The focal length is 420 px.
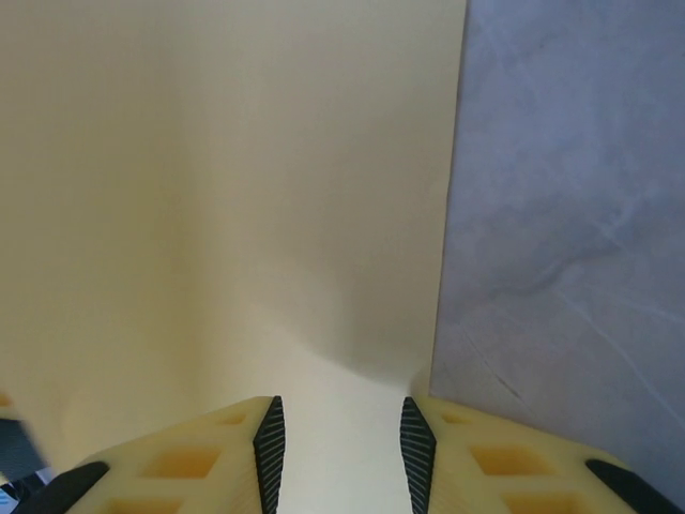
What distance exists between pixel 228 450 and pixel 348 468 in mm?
57

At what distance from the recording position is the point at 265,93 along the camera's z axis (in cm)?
8.8

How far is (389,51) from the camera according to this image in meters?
0.070

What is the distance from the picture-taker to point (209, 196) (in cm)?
11.2

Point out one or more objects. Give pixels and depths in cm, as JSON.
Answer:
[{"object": "flat paper", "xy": [237, 193], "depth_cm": 10.4}]

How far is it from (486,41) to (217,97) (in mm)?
63

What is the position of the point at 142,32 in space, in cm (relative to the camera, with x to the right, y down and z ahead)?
(-5.0, -5.8, 10.8)

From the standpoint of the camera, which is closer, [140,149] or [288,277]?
[288,277]

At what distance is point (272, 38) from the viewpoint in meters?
0.083

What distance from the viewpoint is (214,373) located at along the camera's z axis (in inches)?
5.55

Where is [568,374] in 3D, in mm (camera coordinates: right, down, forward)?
(38, 19, 69)

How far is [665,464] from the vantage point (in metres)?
0.064

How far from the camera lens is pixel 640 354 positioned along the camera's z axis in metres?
0.062

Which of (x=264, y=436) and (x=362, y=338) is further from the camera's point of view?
(x=362, y=338)

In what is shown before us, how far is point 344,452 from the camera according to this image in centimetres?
11.2

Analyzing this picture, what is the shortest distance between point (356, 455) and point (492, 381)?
48 millimetres

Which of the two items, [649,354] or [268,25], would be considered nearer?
[649,354]
